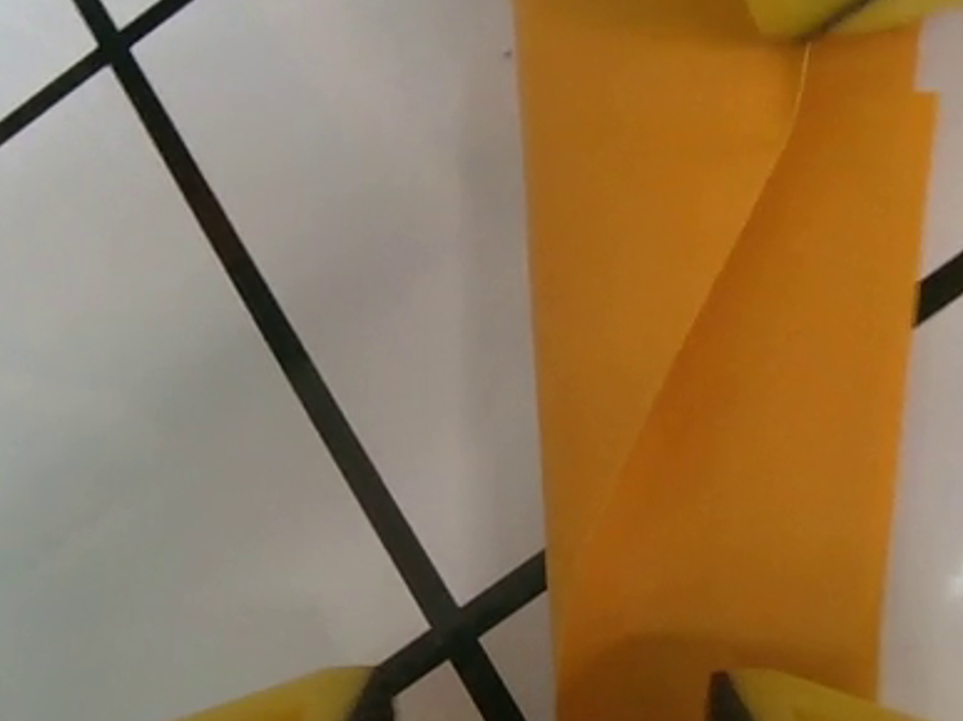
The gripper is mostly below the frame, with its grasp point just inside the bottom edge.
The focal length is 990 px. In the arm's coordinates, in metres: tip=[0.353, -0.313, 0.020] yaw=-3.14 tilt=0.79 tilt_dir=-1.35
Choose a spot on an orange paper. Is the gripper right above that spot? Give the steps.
Orange paper: at (727, 182)
Going straight down, the gripper lands at: (571, 710)
Offset right in the picture: about 0.019 m
Offset up in the picture: about 0.054 m
Picture right, in the arm's axes = (cos(yaw), sin(yaw)) = (cos(-3.14), sin(-3.14)) = (-1.000, -0.002)
Picture up, in the arm's axes = (-sin(yaw), cos(yaw)) = (0.002, -1.000)
Move = offset right * picture right + offset up * picture up = 0.019 * (-1.000, -0.002) + 0.054 * (0.002, -1.000) = (-0.019, -0.054) m
Target = tip + move = (0.353, -0.313) + (-0.019, -0.054) = (0.334, -0.367) m
Length of the move = sqrt((-0.019)^2 + (-0.054)^2) = 0.057 m
Lined up (within 0.02 m)? 0.057 >= 0.02, so no
